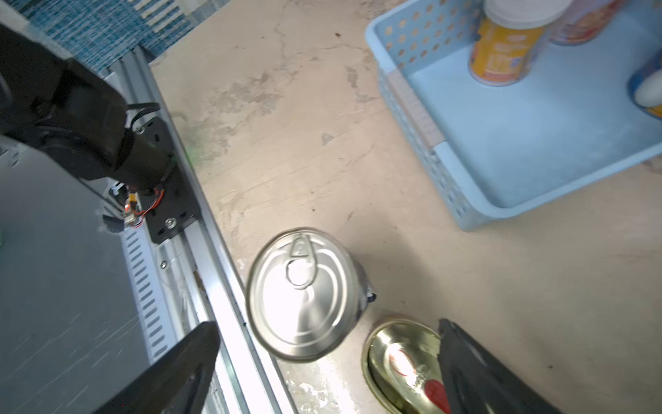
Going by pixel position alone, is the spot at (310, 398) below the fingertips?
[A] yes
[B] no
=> [A]
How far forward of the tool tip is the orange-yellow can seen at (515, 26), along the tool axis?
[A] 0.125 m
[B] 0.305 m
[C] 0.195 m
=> [C]
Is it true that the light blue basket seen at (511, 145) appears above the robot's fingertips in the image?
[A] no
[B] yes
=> [B]
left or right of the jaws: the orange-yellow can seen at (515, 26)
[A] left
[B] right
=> [B]
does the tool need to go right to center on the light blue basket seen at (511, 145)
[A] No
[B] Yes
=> [B]
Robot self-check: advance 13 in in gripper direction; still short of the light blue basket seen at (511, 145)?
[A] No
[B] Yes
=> [A]
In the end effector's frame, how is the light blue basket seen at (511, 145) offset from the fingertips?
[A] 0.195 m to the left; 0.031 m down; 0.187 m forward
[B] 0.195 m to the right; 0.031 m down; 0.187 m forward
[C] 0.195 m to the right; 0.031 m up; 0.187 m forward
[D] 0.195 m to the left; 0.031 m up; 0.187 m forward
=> [C]
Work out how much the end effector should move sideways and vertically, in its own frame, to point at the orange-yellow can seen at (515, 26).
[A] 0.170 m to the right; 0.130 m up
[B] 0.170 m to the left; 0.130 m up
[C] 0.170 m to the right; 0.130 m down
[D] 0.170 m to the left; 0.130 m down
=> [A]
